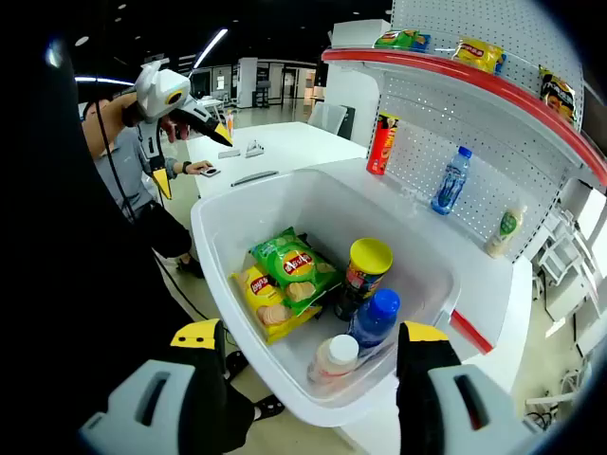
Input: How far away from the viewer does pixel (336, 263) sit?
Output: 492 millimetres or so.
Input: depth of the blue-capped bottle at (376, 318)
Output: Its depth is about 243 millimetres.
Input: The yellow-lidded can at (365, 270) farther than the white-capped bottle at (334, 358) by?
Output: Around 75 millimetres, I think.
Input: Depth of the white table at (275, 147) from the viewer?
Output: I'd say 1224 millimetres.
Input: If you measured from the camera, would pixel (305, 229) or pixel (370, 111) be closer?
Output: Pixel (305, 229) is in front.
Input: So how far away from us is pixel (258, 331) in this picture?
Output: Maybe 373 millimetres.
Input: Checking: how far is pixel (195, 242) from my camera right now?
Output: Approximately 256 millimetres.
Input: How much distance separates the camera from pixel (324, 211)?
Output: That's 476 millimetres.
